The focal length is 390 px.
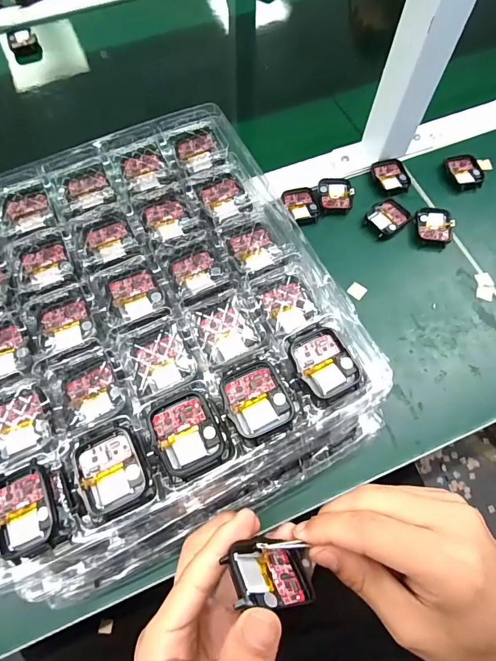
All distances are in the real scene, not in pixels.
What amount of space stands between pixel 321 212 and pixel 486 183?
7.80 inches

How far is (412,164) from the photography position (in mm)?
471

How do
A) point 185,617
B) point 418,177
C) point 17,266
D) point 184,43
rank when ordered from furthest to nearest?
point 184,43 > point 418,177 > point 17,266 > point 185,617

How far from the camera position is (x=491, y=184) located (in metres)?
0.451

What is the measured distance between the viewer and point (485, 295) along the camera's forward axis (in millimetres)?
400

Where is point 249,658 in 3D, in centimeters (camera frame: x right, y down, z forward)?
(0.1, 14.5, 17.3)

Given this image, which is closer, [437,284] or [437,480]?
[437,284]

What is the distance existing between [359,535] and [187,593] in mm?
95

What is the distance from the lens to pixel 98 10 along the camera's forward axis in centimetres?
63.0

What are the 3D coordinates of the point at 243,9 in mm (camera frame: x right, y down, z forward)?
(-8, -545, 665)

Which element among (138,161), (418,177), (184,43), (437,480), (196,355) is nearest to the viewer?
(196,355)

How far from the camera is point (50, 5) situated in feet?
1.952

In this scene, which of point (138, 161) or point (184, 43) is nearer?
point (138, 161)

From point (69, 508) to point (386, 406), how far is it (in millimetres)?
266

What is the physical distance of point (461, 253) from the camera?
0.417 meters

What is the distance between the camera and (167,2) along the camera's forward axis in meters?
0.664

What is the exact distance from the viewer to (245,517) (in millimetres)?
217

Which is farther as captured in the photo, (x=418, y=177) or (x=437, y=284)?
(x=418, y=177)

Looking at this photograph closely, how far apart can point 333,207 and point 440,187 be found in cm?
13.4

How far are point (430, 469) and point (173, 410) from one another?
100.0 cm

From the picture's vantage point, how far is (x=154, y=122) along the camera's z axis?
0.335 m

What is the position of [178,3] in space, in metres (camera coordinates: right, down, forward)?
(-0.119, -0.559, 0.672)

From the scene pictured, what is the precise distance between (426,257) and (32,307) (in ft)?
1.216
